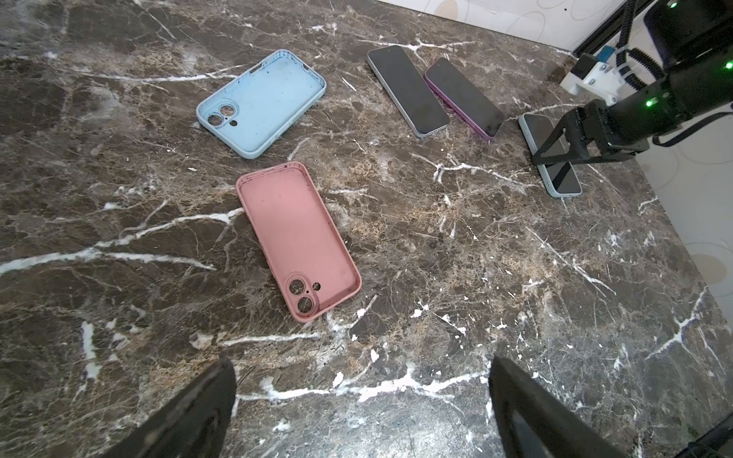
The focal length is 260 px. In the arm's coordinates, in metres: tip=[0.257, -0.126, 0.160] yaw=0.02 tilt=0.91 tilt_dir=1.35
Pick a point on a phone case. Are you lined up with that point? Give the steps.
Phone case: pixel (317, 275)
Where the gripper would land, going straight down: (309, 361)
Gap right in the picture ≈ 0.001 m
Gap up in the picture ≈ 0.072 m
Picture right, in the arm's axes = (cos(yaw), sin(yaw)) = (cos(0.02), sin(0.02)) = (1.000, 0.020)
Picture up, in the arm's axes = (-sin(yaw), cos(yaw)) = (-0.020, 1.000)
Move = gap right × picture right + gap up × picture up = 0.001 × (1.000, 0.020) + 0.072 × (-0.020, 1.000) = (0.000, 0.072) m
Target = tip + move = (0.257, -0.126) + (0.000, 0.072) = (0.257, -0.054) m
Distance to move = √(0.000² + 0.072²) = 0.072 m
Lined up (within 0.02 m)? 0.072 ≥ 0.02, so no
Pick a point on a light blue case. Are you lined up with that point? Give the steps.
Light blue case: pixel (258, 105)
Where the gripper would land, going straight down: (309, 361)
Gap right in the picture ≈ -0.079 m
Gap up in the picture ≈ 0.250 m
Picture right, in the arm's axes = (cos(yaw), sin(yaw)) = (cos(0.02), sin(0.02)) = (1.000, 0.020)
Picture up, in the arm's axes = (-sin(yaw), cos(yaw)) = (-0.020, 1.000)
Move = gap right × picture right + gap up × picture up = -0.079 × (1.000, 0.020) + 0.250 × (-0.020, 1.000) = (-0.084, 0.248) m
Target = tip + move = (0.257, -0.126) + (-0.084, 0.248) = (0.173, 0.122) m
Distance to move = √((-0.084)² + 0.248²) = 0.262 m
Lined up (within 0.02 m)? 0.262 ≥ 0.02, so no
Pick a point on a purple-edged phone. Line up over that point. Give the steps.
Purple-edged phone: pixel (446, 80)
Where the gripper would land, going straight down: (309, 361)
Gap right in the picture ≈ 0.190 m
Gap up in the picture ≈ 0.384 m
Picture right, in the arm's axes = (cos(yaw), sin(yaw)) = (cos(0.02), sin(0.02)) = (1.000, 0.020)
Picture up, in the arm's axes = (-sin(yaw), cos(yaw)) = (-0.020, 1.000)
Move = gap right × picture right + gap up × picture up = 0.190 × (1.000, 0.020) + 0.384 × (-0.020, 1.000) = (0.182, 0.388) m
Target = tip + move = (0.257, -0.126) + (0.182, 0.388) = (0.439, 0.262) m
Distance to move = √(0.182² + 0.388²) = 0.429 m
Already lined up (within 0.02 m)? 0.429 ≥ 0.02, so no
